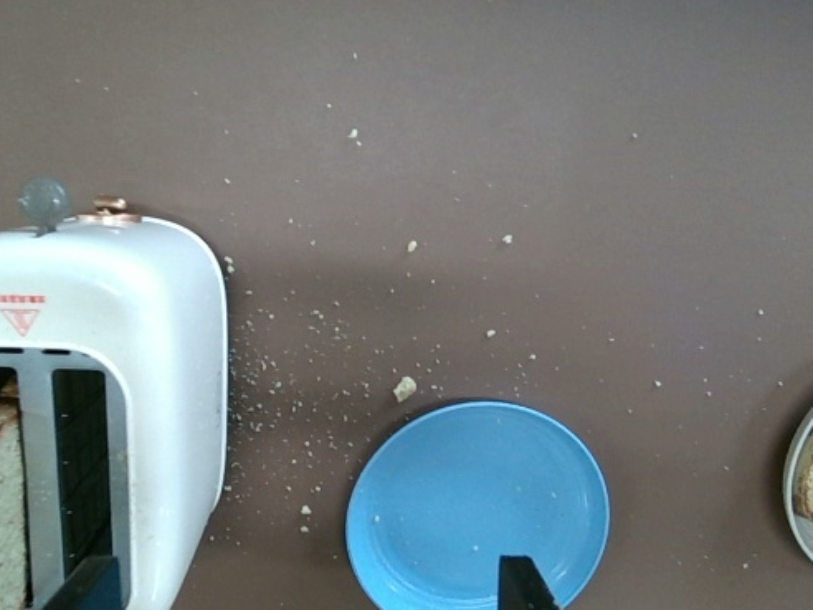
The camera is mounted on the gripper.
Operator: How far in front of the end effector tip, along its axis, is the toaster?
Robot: 5.3 inches or so.
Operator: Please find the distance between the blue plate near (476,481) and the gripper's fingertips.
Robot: My estimate: 13.6 inches.
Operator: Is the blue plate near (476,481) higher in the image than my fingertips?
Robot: Yes.
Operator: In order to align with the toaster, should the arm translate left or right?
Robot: Pretty sure it's left.
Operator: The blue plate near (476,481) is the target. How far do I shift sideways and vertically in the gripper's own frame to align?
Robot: Shift 4.1 inches right and 3.3 inches down.
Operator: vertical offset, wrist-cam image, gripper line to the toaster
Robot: 2.3 inches up relative to the gripper axis.
